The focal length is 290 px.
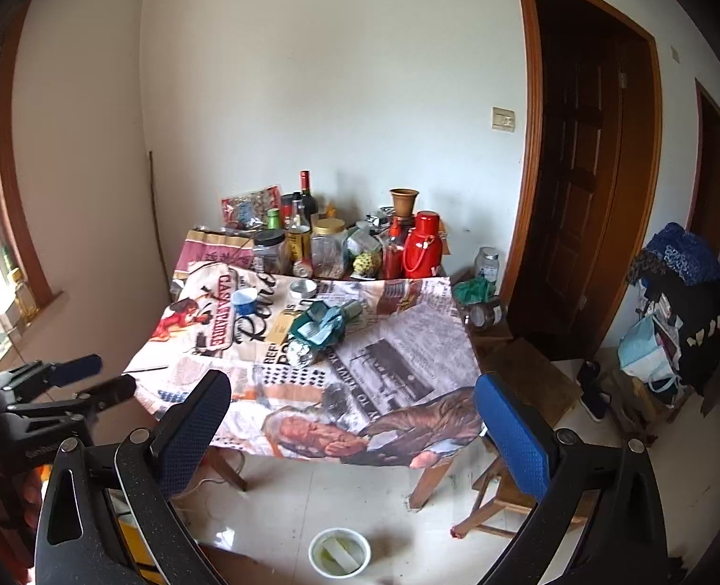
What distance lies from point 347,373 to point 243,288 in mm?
405

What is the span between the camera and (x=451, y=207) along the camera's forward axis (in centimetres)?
101.0

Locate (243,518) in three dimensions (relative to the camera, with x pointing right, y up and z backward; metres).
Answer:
(-0.432, -0.856, -0.784)

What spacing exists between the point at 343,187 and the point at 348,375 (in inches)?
28.00

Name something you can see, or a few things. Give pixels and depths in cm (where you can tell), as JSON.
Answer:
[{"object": "blue cup", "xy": [244, 301], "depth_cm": 67.0}, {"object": "wooden stool", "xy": [524, 392]}, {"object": "white bowl-like bin", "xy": [340, 557]}]

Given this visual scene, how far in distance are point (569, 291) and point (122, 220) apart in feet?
8.033

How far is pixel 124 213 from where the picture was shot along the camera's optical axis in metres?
0.834

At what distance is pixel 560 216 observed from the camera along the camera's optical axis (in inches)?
60.92

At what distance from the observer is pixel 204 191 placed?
1.000 meters

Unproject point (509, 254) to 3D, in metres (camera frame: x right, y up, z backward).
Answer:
(0.622, 0.159, -1.090)

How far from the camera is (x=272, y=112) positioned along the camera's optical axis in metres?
0.848

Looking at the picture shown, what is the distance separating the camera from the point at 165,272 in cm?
114.0

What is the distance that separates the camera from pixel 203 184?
38.72 inches

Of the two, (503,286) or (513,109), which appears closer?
(513,109)

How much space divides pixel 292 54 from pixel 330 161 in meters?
0.433

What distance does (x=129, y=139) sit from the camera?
77.2 centimetres

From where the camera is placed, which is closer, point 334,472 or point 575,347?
point 334,472

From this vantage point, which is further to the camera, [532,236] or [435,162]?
[532,236]
